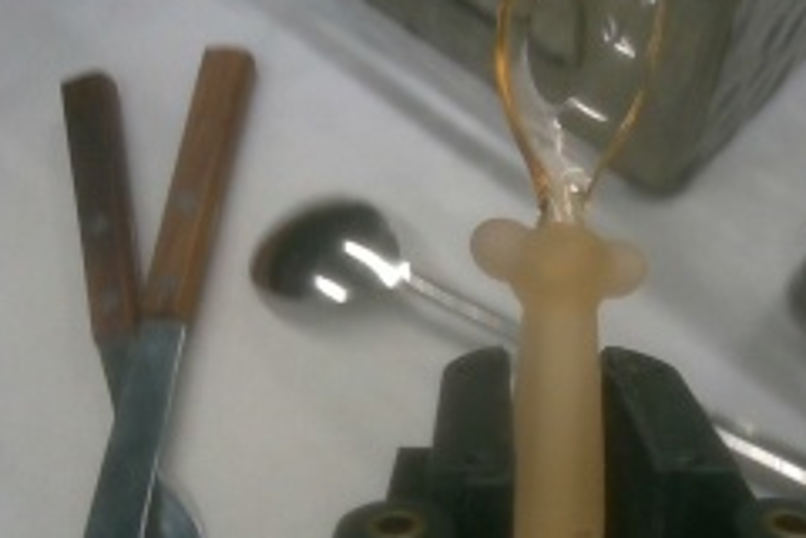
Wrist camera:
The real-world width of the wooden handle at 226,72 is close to 16 millimetres.
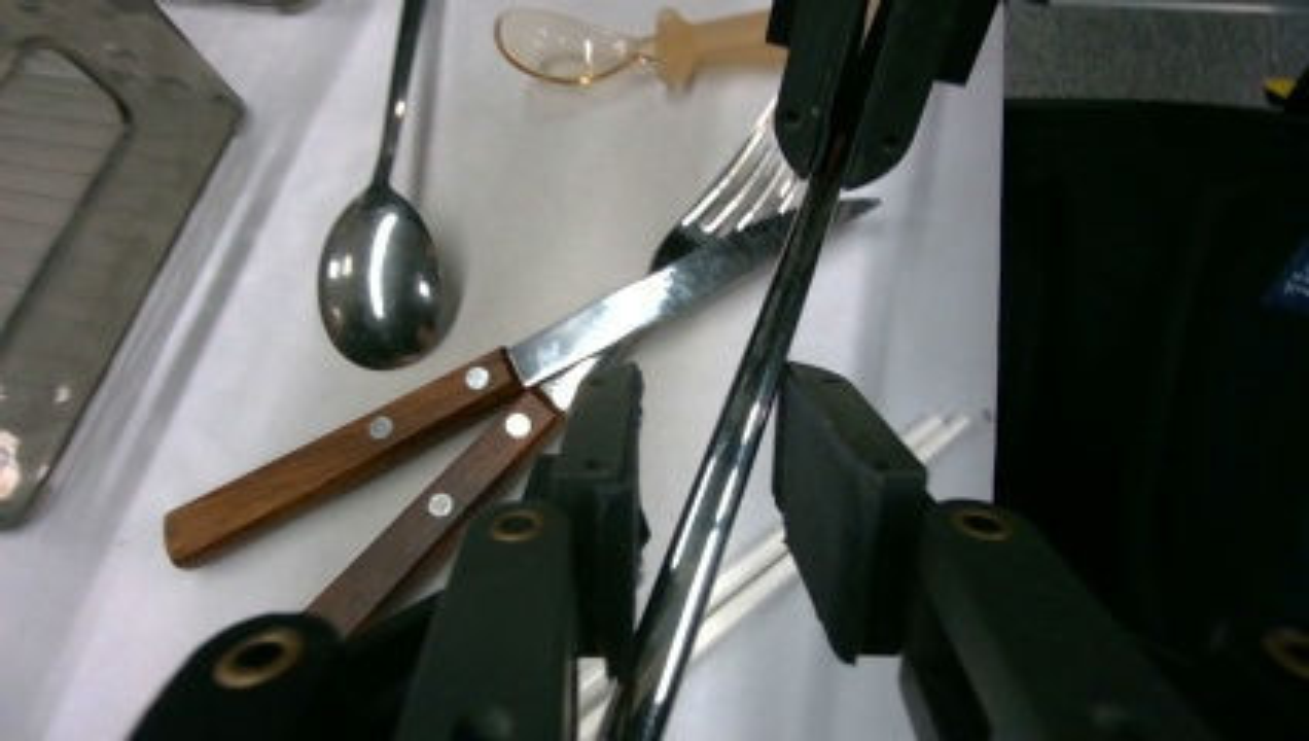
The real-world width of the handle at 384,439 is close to 15 millimetres.
